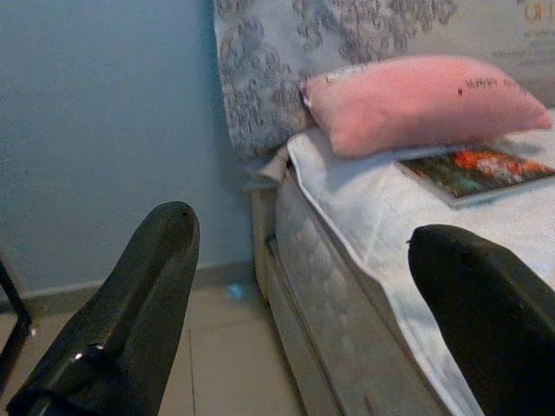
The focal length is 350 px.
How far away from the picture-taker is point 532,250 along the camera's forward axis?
410 millimetres

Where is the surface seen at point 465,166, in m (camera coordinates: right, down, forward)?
(0.314, -0.066, 0.584)

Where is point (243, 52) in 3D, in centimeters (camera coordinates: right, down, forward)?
(-6.8, -32.1, 73.5)

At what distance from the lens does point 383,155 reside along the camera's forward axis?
63.7cm

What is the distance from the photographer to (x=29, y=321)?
3.497 ft

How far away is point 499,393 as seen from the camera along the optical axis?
0.231 ft

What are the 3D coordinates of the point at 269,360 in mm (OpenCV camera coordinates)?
(-19, 425, 972)

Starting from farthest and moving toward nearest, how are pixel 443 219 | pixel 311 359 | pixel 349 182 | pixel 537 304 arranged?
pixel 311 359 > pixel 349 182 > pixel 443 219 > pixel 537 304

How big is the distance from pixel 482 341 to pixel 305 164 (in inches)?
24.76

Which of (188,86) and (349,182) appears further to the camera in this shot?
(188,86)

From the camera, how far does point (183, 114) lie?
0.921m

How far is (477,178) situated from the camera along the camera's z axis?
54.8 cm

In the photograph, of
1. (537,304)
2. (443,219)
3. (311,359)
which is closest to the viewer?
(537,304)

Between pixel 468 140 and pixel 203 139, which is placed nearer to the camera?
pixel 468 140

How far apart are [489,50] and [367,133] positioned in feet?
1.603

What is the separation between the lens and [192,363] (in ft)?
3.183

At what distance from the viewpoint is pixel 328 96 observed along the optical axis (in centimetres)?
65.4

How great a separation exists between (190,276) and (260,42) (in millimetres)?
738

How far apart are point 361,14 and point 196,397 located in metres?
0.979

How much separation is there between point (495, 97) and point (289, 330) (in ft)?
2.215

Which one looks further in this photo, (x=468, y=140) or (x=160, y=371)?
(x=468, y=140)

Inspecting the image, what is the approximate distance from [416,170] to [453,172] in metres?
0.056

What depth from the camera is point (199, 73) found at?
88.4cm
